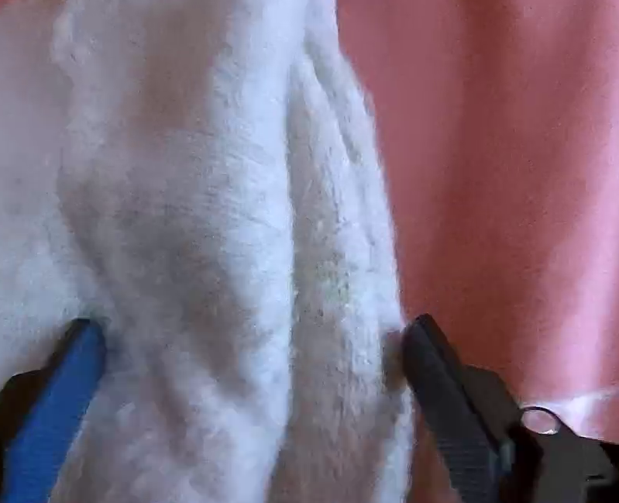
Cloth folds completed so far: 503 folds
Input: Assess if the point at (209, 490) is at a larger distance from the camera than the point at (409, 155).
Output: no
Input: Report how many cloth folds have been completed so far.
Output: So far, 503 folds have been completed.
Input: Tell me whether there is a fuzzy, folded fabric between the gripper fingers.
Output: Yes, a fuzzy, folded fabric lies between the gripper fingers.
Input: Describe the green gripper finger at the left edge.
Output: That finger is blue and black, not green.
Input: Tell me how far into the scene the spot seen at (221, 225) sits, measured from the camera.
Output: 4.0 inches
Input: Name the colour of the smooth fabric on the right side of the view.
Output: The smooth fabric on the right is pink.
